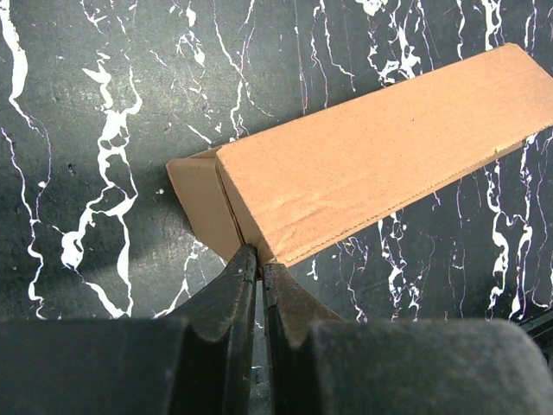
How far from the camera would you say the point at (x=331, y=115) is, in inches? About 6.1 inches.
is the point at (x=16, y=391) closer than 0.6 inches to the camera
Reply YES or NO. NO.
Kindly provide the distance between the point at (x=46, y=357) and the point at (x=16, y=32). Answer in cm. About 20.5 centimeters.
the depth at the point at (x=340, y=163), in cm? About 14.6 centimeters.
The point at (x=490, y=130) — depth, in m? About 0.172 meters.
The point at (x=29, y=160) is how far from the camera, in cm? About 18.5 centimeters.
